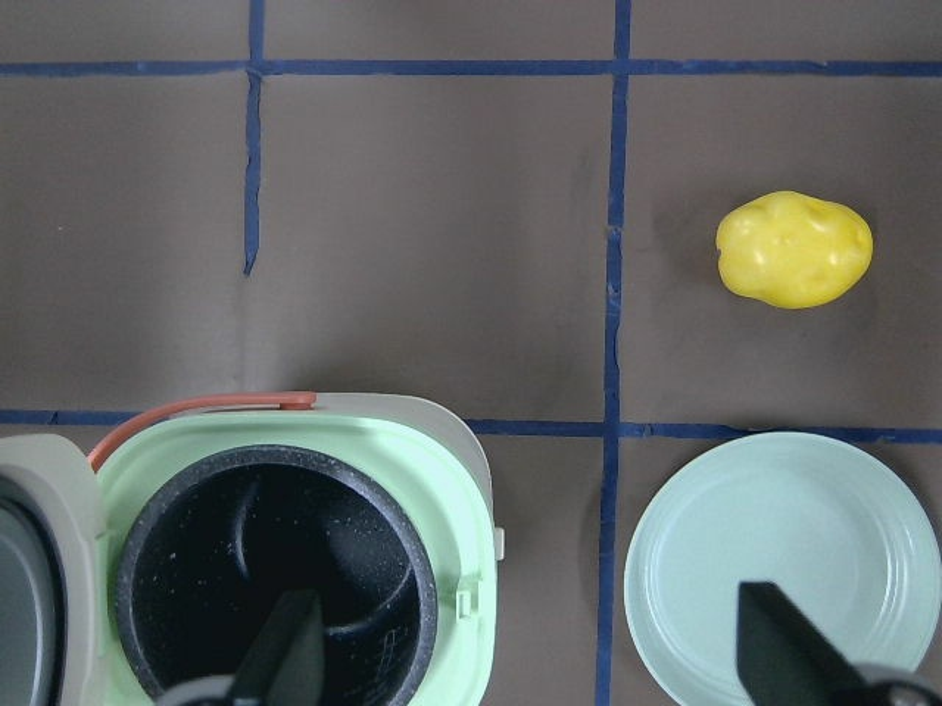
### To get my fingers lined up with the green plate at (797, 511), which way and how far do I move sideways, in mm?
I'd say 199mm to the right.

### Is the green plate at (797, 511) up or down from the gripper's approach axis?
It's down in the gripper's frame.

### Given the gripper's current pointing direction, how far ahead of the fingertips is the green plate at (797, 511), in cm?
Approx. 28.2cm.

